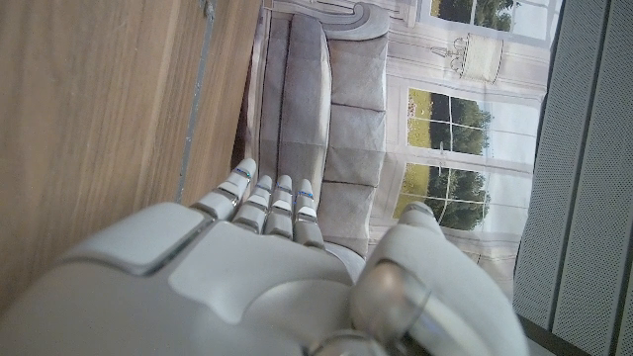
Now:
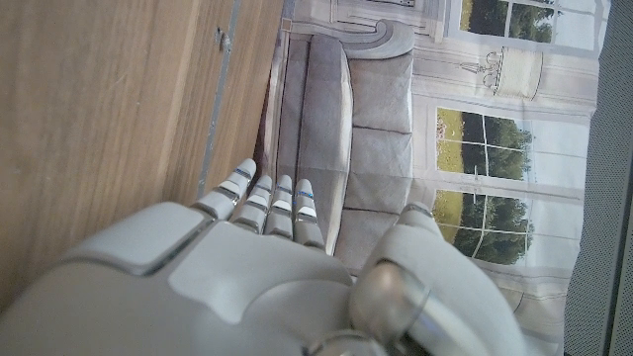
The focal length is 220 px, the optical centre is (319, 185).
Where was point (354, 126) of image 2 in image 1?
[333, 103]
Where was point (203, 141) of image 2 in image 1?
[189, 100]
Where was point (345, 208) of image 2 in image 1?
[324, 180]
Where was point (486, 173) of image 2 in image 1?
[450, 149]
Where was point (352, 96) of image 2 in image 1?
[331, 75]
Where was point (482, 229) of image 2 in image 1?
[445, 199]
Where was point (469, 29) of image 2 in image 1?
[439, 15]
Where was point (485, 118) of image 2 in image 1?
[451, 99]
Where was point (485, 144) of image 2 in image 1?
[450, 123]
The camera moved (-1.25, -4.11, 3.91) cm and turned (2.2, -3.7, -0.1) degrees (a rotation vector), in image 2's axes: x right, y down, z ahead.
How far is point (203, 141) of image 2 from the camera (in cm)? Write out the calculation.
Match in image 1: (189, 100)
Lens distortion: small, but non-square pixels can throw off triangulation
Depth by eye ≈ 24.3 cm
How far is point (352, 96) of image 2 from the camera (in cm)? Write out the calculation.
Match in image 1: (331, 75)
Lens distortion: small, but non-square pixels can throw off triangulation
Depth by eye ≈ 52.4 cm
